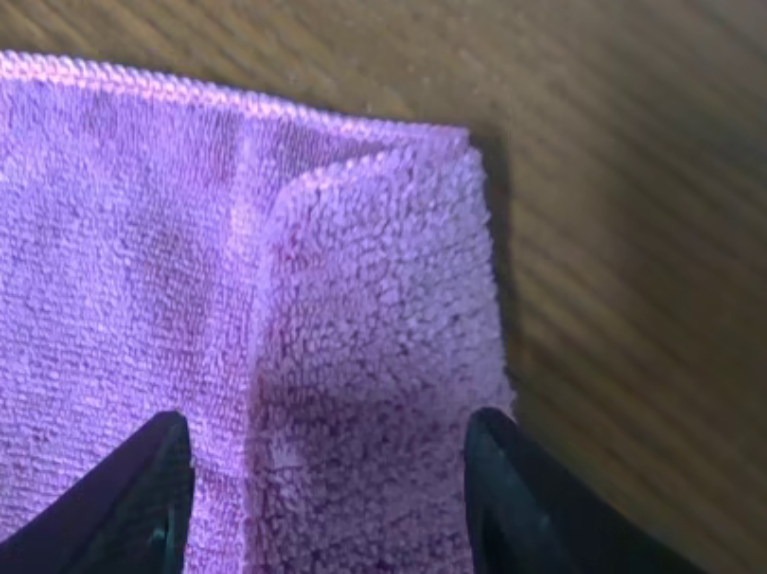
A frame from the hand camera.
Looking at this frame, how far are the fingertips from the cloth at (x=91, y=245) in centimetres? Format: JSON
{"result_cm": 7.0}
